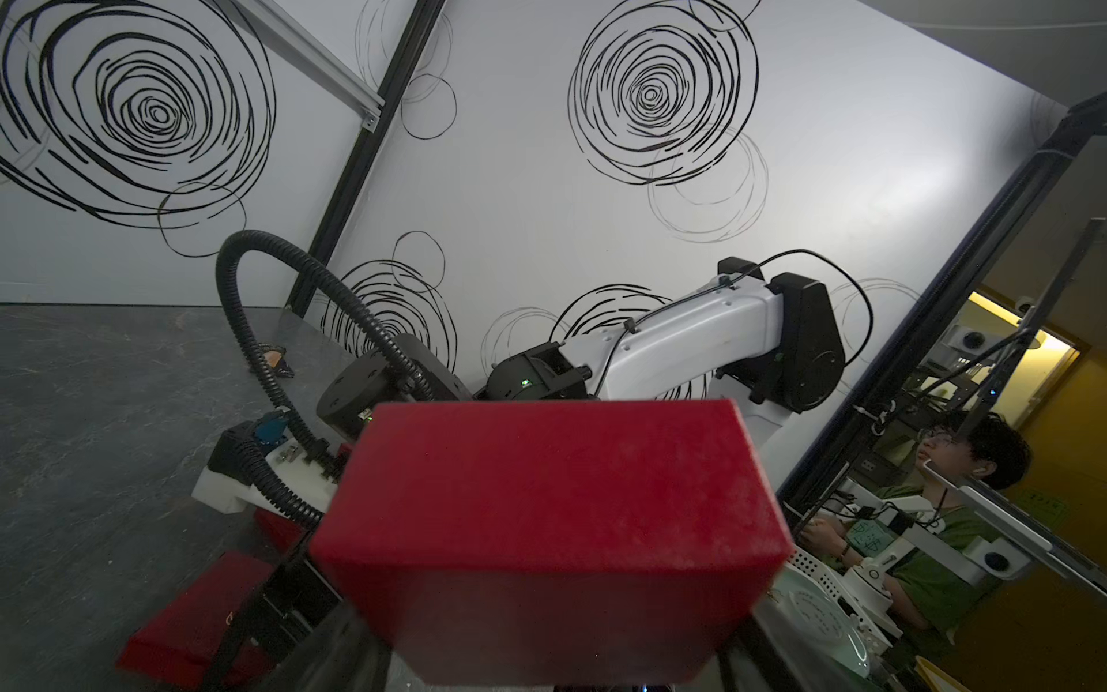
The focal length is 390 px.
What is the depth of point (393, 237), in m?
0.80
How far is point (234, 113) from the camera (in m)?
0.56
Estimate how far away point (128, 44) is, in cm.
43.5
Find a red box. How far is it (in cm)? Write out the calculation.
Location: (548, 541)
Edges: (312, 544), (790, 541)
Apparent size = √((790 - 312)² + (544 - 541)²) = 478 px
Real size ≈ 7.7 cm
Distance = focal length · real size / apparent size = 390 · 7.7 / 478 = 6.3 cm
